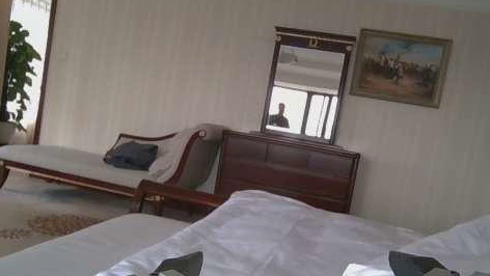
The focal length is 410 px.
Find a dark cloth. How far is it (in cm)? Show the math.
Pixel: (131, 155)
Opposite edges: (107, 152), (155, 158)
Apparent span = sqrt((155 - 107)**2 + (158 - 152)**2) = 48 px
Physical span ~ 42.3 cm
Distance from the camera = focal length * physical span / apparent span = 410 * 42.3 / 48 = 361.3 cm
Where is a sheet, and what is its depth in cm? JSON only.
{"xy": [267, 244], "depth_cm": 111.5}
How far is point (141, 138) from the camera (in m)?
3.99
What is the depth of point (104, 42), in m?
4.07
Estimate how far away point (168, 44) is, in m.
3.97
